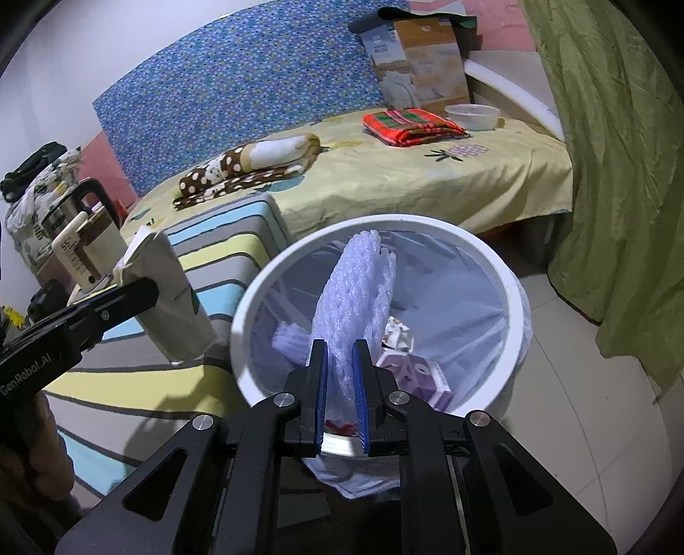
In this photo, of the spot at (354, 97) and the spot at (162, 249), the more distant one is the spot at (354, 97).
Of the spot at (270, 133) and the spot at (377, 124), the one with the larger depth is the spot at (270, 133).
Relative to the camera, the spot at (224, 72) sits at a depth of 97.3 centimeters.
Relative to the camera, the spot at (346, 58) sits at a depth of 101.7 centimeters.
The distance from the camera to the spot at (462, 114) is 73.7 centimeters.
